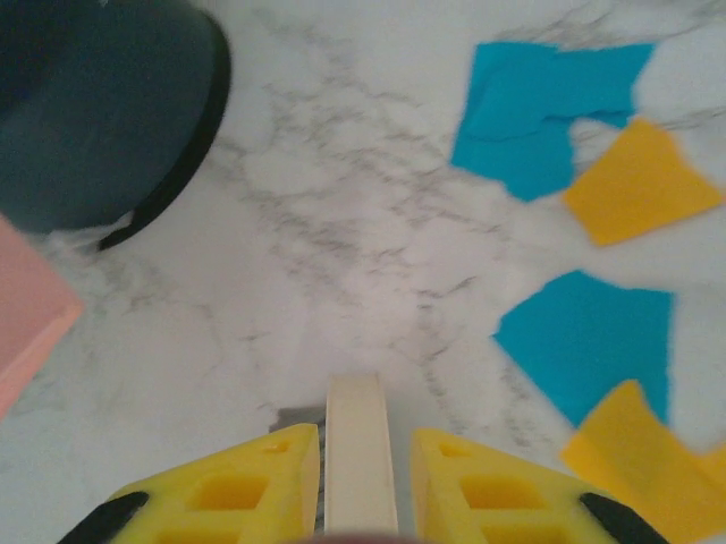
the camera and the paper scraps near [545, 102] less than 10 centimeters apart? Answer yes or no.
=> no
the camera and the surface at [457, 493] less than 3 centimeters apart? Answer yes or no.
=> no
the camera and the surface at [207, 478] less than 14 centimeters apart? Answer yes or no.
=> yes
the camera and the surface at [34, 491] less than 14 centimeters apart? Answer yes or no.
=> no
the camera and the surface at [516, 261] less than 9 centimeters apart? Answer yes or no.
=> no
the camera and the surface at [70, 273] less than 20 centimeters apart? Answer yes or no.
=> no
